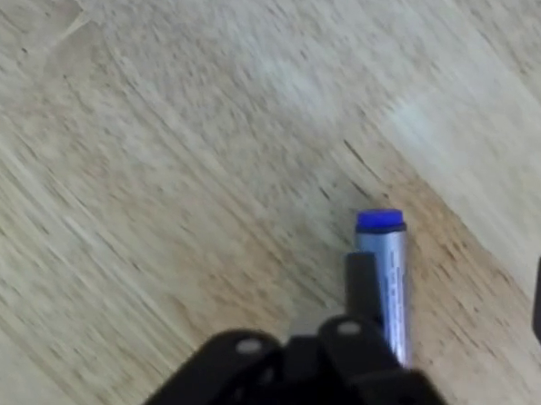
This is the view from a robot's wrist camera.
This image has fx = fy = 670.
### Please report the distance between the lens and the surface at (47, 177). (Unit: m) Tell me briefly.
Depth: 0.266 m.

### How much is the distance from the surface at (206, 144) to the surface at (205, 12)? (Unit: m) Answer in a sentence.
I get 0.049 m.

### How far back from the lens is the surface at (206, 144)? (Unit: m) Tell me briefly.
Close to 0.256 m.

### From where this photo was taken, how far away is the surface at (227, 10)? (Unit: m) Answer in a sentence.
The depth is 0.250 m.

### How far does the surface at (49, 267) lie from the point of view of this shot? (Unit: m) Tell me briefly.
About 0.270 m.

